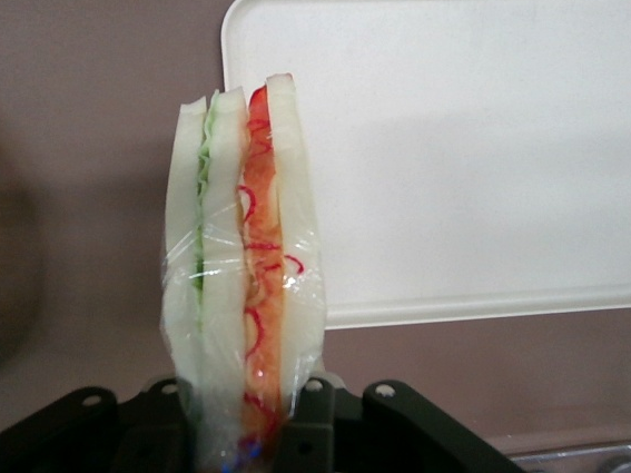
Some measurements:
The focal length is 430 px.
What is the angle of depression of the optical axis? roughly 71°
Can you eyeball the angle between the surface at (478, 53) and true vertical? roughly 90°
